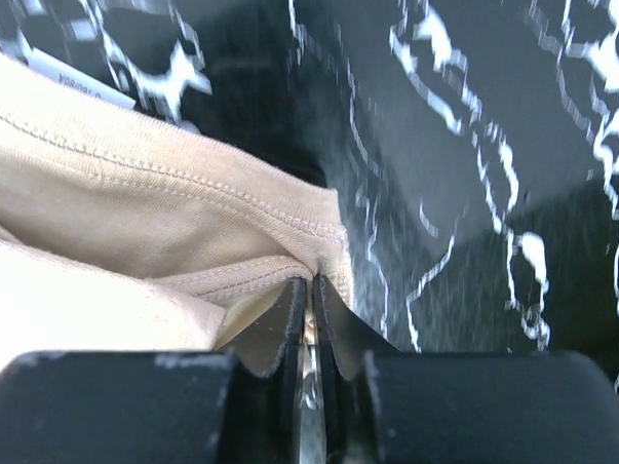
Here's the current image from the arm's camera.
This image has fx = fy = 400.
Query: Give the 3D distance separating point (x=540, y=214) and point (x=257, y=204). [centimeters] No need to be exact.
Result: 12 centimeters
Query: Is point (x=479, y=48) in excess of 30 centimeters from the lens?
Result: No
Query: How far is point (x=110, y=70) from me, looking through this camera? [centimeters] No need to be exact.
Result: 12 centimeters
